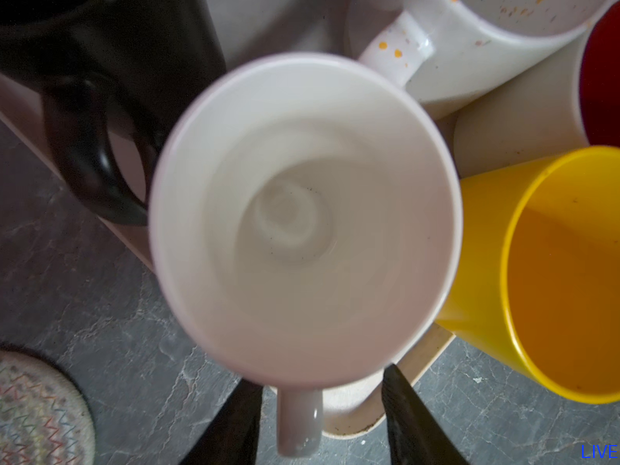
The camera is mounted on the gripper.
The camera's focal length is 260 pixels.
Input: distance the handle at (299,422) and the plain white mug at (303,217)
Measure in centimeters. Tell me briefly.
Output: The distance is about 10.6 centimetres.
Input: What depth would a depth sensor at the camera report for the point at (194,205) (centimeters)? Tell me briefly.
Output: It's roughly 7.5 centimetres from the lens.
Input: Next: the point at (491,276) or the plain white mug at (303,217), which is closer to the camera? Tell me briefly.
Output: The point at (491,276) is in front.
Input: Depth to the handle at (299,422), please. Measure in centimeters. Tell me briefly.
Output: The handle at (299,422) sits about 8.1 centimetres away.
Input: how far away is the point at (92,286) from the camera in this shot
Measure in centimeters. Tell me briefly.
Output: Depth: 16.0 centimetres.
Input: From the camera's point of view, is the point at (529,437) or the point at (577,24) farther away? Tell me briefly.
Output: The point at (529,437) is the more distant one.
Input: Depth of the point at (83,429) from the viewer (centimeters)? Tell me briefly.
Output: About 15.5 centimetres.
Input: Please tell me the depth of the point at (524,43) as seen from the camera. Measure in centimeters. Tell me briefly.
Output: The depth is 8.2 centimetres.
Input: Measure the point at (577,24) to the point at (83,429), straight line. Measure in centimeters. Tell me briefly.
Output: Roughly 28.6 centimetres.
